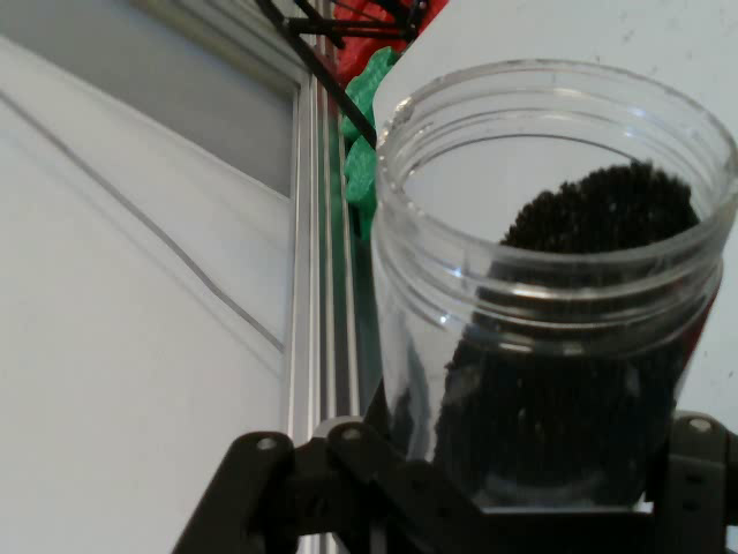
<question>Camera distance of pixel x=707, y=402?</question>
<answer>The distance between the lens and pixel x=707, y=402 is 33.7 centimeters.</answer>
<question>For this image, determine the depth of pixel x=717, y=42.</question>
<answer>The range from the camera to pixel x=717, y=42 is 42.6 centimeters.</answer>
<question>Checking: how far is pixel x=347, y=374 from my camera right now?</question>
<answer>The distance from the camera to pixel x=347, y=374 comes out to 68.3 centimeters.</answer>
<question>is the camera less than 180 centimeters away from pixel x=277, y=81</question>
<answer>yes</answer>
<question>How far is it from pixel x=717, y=42 over to pixel x=347, y=374?</question>
<answer>The actual distance between pixel x=717, y=42 and pixel x=347, y=374 is close to 42.1 centimeters.</answer>
<question>So is pixel x=163, y=111 further from the camera than 40 centimeters, would you say?</question>
<answer>yes</answer>
